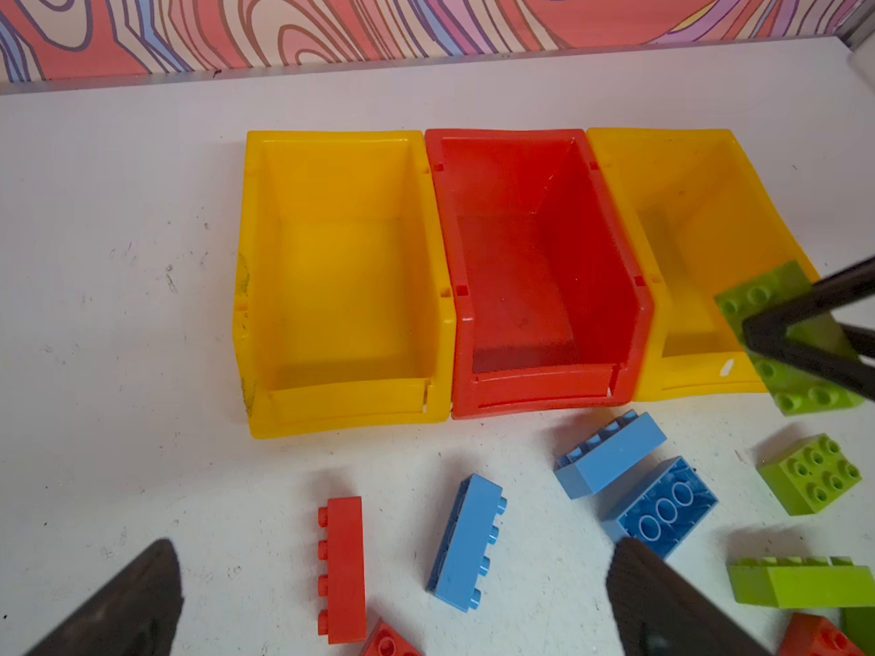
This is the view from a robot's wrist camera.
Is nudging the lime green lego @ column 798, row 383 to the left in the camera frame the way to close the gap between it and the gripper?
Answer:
yes
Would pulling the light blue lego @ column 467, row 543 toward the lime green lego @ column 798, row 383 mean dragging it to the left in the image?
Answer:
no
